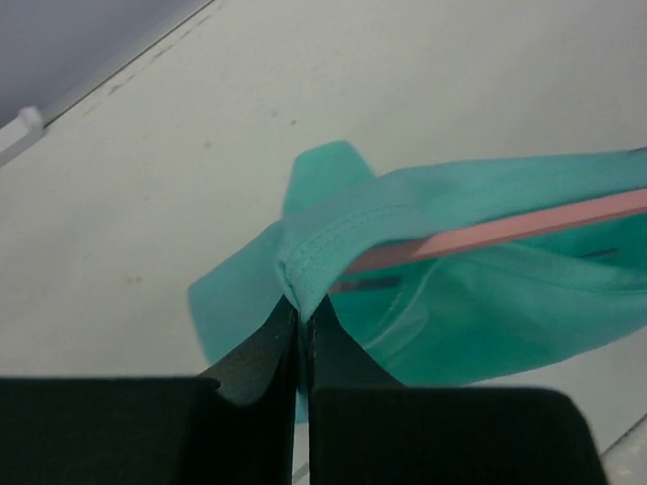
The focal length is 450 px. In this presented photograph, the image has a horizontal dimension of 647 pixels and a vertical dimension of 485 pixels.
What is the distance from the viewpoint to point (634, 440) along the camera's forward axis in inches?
17.33

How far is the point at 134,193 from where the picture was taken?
1.794 ft

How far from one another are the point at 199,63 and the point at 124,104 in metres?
0.111

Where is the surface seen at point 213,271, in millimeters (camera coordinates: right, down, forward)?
(-125, 33, 510)

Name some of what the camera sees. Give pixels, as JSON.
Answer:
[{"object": "t-shirt", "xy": [492, 308]}]

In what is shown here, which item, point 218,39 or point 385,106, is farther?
point 218,39

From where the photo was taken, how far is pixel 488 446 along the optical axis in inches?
1.37

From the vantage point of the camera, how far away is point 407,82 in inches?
21.47

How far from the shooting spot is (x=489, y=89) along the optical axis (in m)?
0.534

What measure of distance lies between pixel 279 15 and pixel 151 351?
0.449 m

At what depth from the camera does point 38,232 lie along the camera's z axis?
1.796ft

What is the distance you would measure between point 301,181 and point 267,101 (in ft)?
0.378

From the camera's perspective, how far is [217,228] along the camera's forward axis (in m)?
0.529

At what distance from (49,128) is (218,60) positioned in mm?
235

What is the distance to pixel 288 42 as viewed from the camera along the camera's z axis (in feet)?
1.872

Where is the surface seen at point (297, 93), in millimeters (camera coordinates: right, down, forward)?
(-33, -186, 555)

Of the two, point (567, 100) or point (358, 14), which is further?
point (358, 14)
